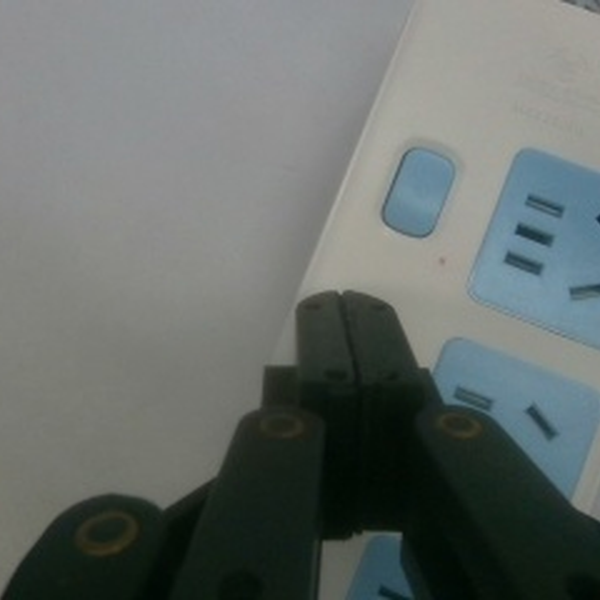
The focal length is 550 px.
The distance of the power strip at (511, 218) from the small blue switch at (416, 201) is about 2.0 cm.
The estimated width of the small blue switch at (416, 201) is 1.1 cm.
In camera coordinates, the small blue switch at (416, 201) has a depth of 11.3 cm.
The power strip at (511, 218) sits 11.2 cm from the camera.
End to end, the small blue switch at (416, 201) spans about 1.8 cm.
